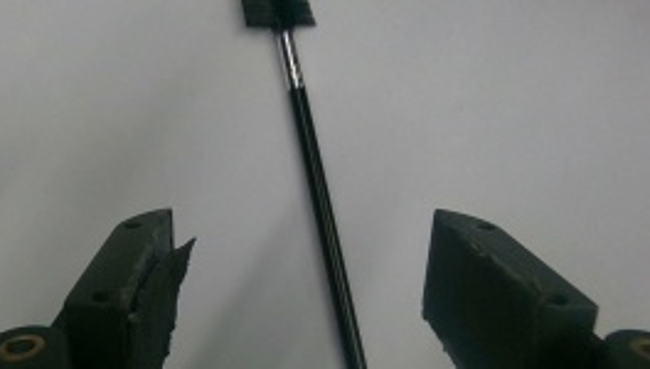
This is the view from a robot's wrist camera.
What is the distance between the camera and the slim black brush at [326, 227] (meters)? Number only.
0.171
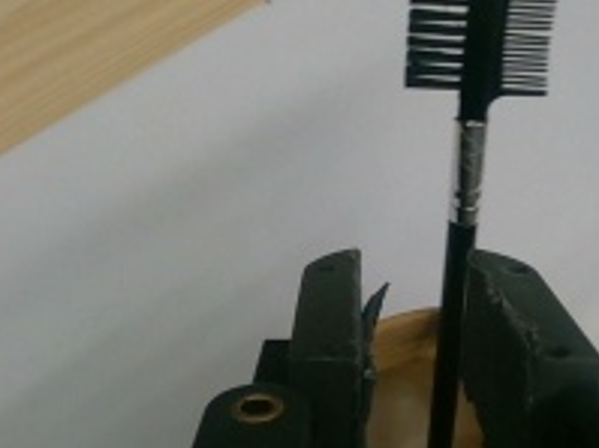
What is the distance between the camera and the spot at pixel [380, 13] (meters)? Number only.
0.285
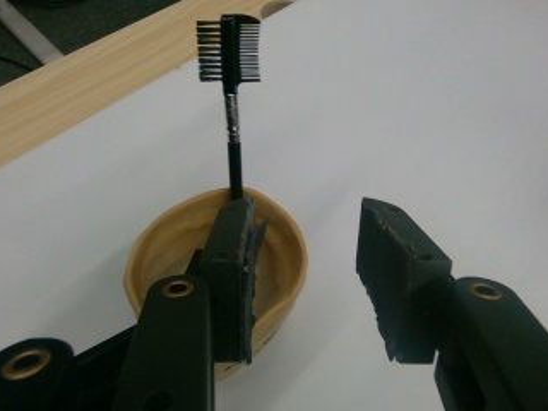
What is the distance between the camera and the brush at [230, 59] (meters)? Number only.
0.147
